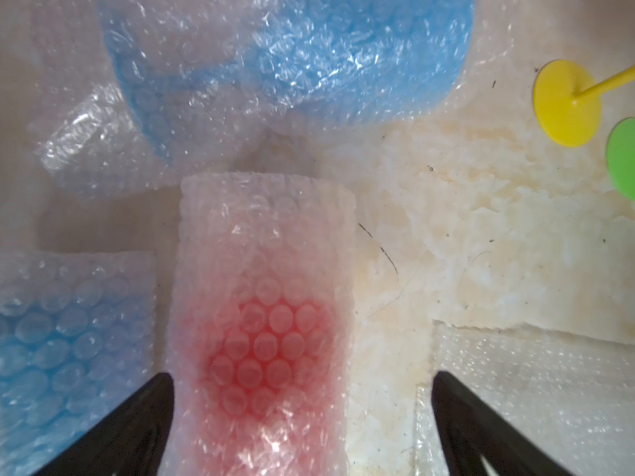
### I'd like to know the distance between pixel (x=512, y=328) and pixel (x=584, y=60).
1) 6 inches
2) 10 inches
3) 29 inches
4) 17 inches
2)

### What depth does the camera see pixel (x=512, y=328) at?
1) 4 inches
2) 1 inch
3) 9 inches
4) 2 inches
3)

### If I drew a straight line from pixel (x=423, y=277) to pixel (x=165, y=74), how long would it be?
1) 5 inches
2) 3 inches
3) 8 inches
3)

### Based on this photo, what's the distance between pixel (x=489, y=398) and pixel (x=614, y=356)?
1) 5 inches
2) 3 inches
1)

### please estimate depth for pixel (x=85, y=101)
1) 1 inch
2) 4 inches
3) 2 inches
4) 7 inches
2)

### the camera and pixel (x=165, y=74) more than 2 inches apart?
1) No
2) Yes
2)

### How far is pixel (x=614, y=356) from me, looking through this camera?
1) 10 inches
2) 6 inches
1)

